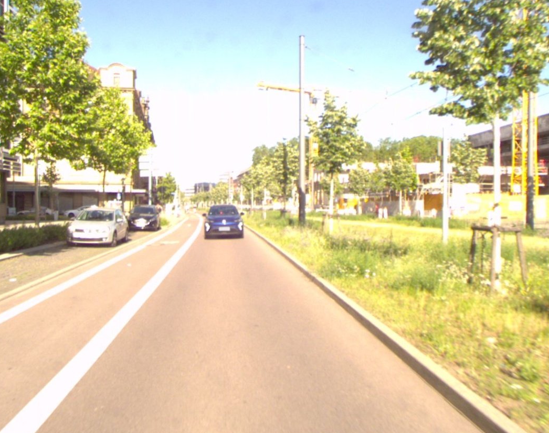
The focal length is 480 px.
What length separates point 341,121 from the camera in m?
18.3

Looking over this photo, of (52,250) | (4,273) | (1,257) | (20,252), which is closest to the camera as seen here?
(4,273)

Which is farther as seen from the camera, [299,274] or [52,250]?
[52,250]

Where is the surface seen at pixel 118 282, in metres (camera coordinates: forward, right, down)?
(10.21, -3.47, 1.45)

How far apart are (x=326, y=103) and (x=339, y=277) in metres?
11.2

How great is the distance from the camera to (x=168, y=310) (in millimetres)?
7530

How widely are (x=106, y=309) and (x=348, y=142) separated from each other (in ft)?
42.6

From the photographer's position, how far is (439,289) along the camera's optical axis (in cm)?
799

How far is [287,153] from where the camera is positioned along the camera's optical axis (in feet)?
94.8

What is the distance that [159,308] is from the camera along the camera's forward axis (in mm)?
7657

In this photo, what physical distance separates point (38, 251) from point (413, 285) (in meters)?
12.4

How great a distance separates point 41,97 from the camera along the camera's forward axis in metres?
16.6

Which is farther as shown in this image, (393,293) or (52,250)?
(52,250)

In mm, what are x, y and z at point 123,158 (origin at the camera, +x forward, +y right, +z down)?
(27946, -9233, -3536)

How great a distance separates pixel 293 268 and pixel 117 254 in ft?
23.7

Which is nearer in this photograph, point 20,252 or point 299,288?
point 299,288

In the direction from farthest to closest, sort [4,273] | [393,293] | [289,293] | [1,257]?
1. [1,257]
2. [4,273]
3. [289,293]
4. [393,293]

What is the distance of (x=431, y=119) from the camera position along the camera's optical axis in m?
7.61

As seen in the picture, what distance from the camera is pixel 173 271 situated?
39.0 ft

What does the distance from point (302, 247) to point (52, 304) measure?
840 cm

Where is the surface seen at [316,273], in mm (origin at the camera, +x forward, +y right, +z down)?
(10238, 825, 1198)

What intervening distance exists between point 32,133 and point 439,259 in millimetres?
14935

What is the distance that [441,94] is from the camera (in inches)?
293
